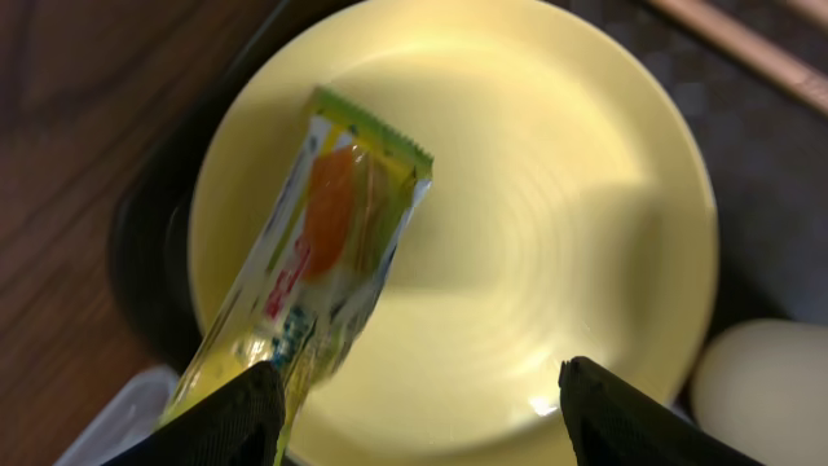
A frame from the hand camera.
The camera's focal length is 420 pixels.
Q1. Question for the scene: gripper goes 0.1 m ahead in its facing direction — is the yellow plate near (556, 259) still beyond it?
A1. No.

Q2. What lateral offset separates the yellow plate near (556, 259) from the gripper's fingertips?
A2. Right 5.5 cm.

